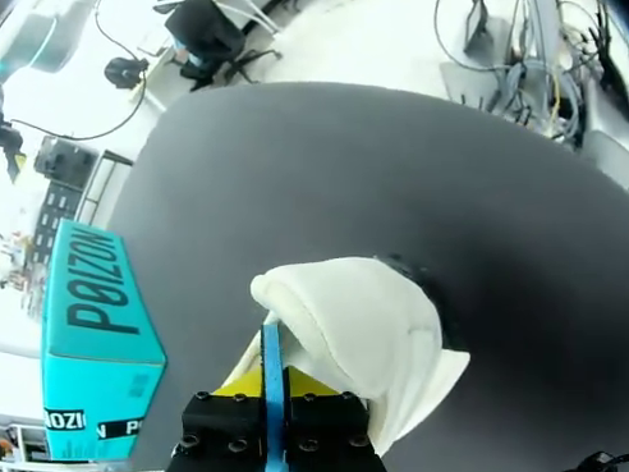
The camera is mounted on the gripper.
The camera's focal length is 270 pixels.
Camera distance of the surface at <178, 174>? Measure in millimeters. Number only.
409
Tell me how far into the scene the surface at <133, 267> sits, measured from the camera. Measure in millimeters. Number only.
411
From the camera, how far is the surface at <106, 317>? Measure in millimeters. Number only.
262
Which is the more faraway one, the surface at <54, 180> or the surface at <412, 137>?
surface at <54, 180>
